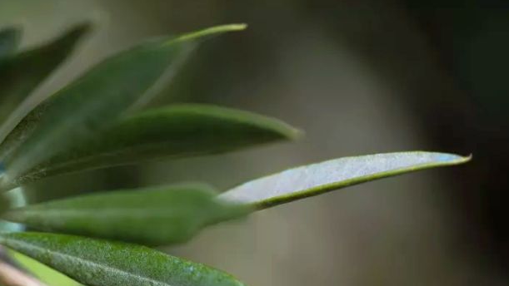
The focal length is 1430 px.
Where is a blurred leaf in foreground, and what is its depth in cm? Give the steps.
Position in the image: (166, 138)
Endpoints: (17, 180), (297, 130)
Apparent span = √((297 − 17)² + (180 − 130)²) = 284 px
Real span ≈ 4.6 cm
Depth = focal length × real span / apparent span = 1430 × 4.6 / 284 = 23.2 cm
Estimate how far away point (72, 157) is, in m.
0.25
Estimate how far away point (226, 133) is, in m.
0.23
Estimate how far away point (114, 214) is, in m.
0.24
